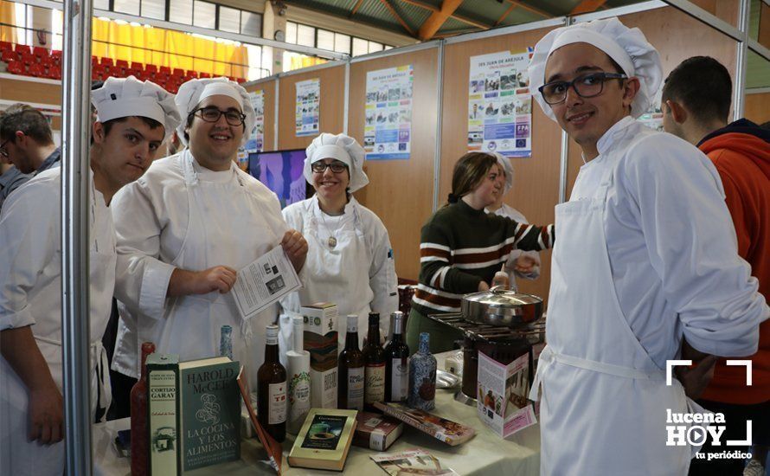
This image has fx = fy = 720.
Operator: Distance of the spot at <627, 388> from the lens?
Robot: 5.2 ft
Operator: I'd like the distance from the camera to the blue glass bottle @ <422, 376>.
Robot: 6.4 ft
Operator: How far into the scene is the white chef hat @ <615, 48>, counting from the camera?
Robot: 5.6 ft
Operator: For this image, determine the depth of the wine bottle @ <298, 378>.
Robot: 5.9 ft
